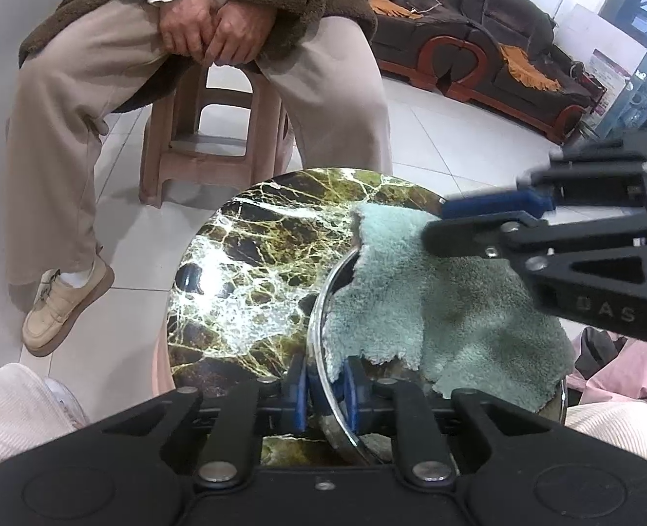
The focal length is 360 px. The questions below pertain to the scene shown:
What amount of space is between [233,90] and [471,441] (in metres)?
1.183

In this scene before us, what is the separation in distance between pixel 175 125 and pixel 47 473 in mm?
1180

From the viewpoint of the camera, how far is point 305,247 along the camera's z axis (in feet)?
0.842

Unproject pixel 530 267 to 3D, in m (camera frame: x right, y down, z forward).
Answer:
(0.069, 0.001, 0.108)

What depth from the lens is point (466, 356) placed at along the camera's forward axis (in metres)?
0.174

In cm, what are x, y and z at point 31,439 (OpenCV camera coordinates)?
(-35.4, 20.8, 29.4)

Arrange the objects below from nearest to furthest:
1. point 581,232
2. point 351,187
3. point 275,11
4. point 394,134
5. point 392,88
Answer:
point 581,232 → point 351,187 → point 275,11 → point 394,134 → point 392,88

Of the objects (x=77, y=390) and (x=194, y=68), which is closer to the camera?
(x=77, y=390)

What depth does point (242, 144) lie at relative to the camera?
3.798ft

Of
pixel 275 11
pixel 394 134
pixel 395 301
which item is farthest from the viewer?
pixel 394 134

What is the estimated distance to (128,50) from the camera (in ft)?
1.513

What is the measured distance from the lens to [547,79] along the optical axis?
1.760m

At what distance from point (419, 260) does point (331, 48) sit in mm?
451

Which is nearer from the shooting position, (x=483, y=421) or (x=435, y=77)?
(x=483, y=421)

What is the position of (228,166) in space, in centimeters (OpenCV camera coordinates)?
(-22.8, -23.2, 83.6)

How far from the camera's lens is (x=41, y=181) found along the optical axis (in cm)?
45.1

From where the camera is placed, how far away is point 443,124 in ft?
5.676

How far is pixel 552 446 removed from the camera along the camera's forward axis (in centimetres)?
6.0

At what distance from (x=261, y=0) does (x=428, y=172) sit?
3.556 ft

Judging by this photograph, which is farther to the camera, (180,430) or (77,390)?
(77,390)

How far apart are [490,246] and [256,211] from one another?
175 mm

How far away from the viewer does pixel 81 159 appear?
49.9 centimetres

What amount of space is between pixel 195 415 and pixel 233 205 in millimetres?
198
